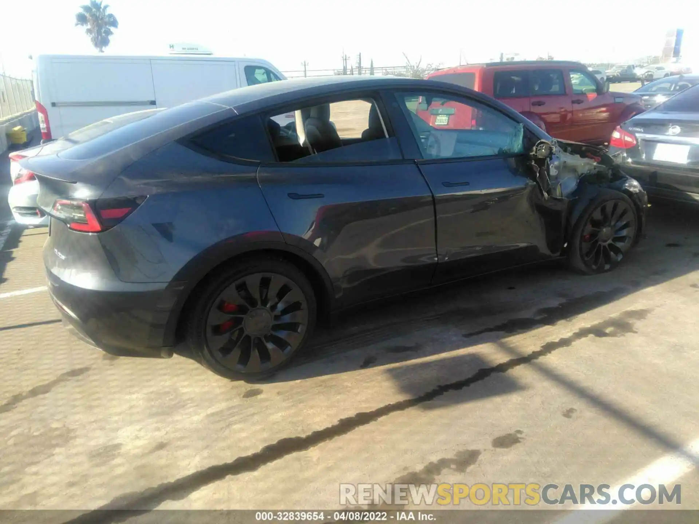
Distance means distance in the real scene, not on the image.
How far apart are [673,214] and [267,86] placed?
5.29 m

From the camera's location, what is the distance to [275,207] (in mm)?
2939

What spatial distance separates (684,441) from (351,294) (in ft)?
6.13

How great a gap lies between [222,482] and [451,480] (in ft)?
3.30

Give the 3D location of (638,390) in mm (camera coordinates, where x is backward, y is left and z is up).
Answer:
(-2984, -1579, -704)

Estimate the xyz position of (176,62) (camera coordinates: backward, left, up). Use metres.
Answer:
(-8.82, 2.79, 3.24)

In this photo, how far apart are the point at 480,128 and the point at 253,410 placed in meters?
2.52

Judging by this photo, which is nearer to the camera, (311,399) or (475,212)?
(311,399)

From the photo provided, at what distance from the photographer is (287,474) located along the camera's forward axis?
2443 millimetres

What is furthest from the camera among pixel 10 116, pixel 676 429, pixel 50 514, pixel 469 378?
pixel 10 116

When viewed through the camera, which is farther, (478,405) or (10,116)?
(10,116)

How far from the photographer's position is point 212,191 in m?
2.80

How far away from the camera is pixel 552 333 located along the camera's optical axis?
3658mm

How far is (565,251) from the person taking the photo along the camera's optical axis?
14.3 feet

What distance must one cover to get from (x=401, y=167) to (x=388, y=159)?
0.32ft

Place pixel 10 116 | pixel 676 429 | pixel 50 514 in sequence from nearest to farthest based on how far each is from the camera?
pixel 50 514
pixel 676 429
pixel 10 116

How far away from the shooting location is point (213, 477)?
243cm

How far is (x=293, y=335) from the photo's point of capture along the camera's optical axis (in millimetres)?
3209

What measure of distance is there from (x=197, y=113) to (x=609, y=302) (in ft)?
10.5

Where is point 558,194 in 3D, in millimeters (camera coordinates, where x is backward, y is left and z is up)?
(-4141, -1588, 516)

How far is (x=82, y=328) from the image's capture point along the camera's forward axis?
2.84m

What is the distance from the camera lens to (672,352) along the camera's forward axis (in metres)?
3.39

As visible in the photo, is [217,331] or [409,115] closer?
[217,331]
